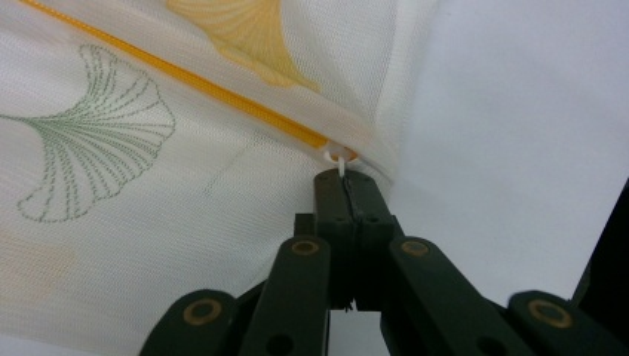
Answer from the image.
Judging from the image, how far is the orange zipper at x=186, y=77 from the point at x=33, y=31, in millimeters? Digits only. 44
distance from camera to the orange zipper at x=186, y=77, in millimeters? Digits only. 107
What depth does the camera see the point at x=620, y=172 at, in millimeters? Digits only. 146
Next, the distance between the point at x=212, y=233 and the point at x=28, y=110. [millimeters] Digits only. 68
